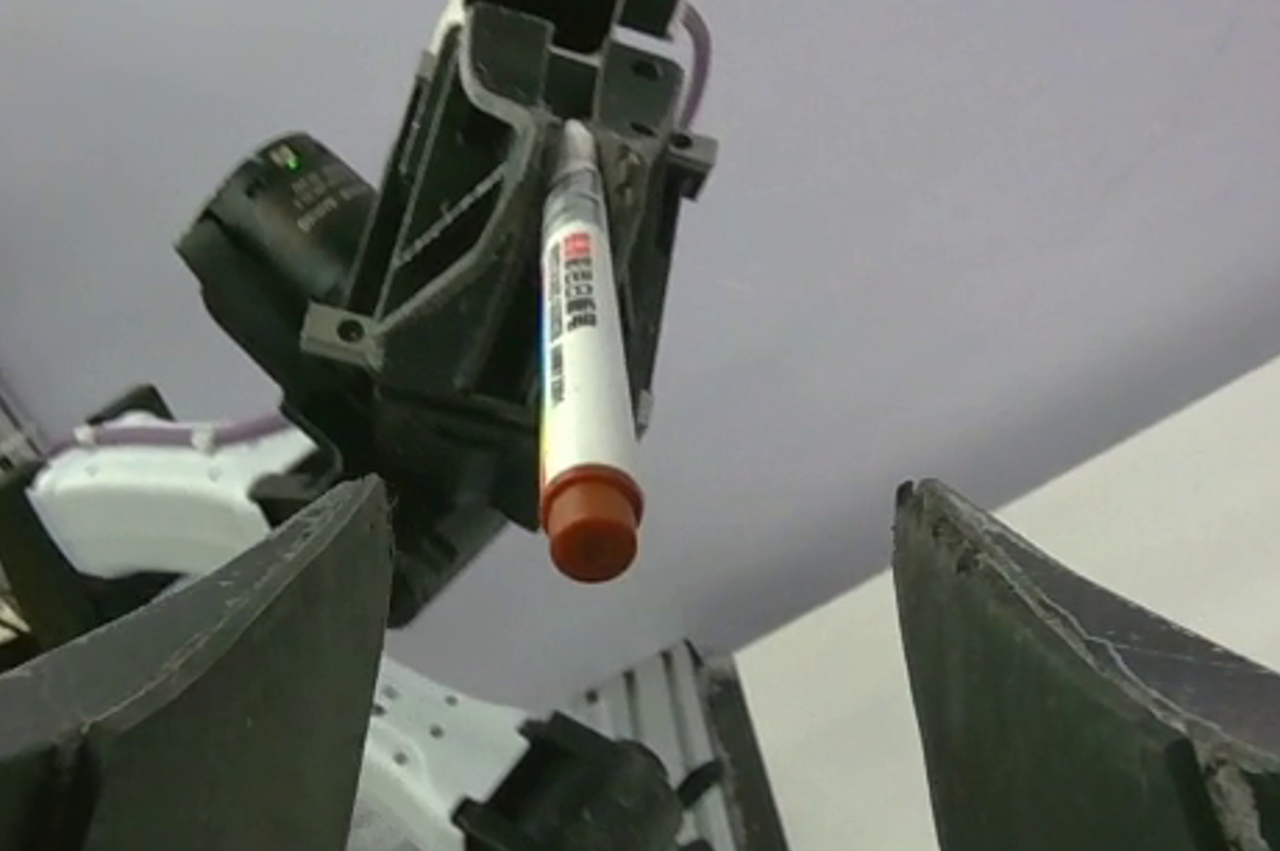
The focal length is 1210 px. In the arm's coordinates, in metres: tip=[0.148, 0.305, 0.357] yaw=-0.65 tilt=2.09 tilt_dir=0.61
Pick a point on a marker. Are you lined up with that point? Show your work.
Marker: pixel (588, 499)
Where the gripper would land if lowered straight down: (640, 500)
Error right in the image ≈ 0.001 m
Error up in the image ≈ -0.032 m
Image right, in the arm's axes = (cos(yaw), sin(yaw)) = (cos(-0.65), sin(-0.65)) = (0.796, -0.605)
Image up, in the arm's axes = (-sin(yaw), cos(yaw)) = (0.605, 0.796)
Move = error right × image right + error up × image up = 0.001 × (0.796, -0.605) + (-0.032) × (0.605, 0.796) = (-0.019, -0.026) m
New position = tip + move = (0.148, 0.305) + (-0.019, -0.026) = (0.129, 0.279) m
Distance to move = √((-0.019)² + (-0.026)²) = 0.032 m
Lined up (within 0.02 m)? 0.032 ≥ 0.02, so no
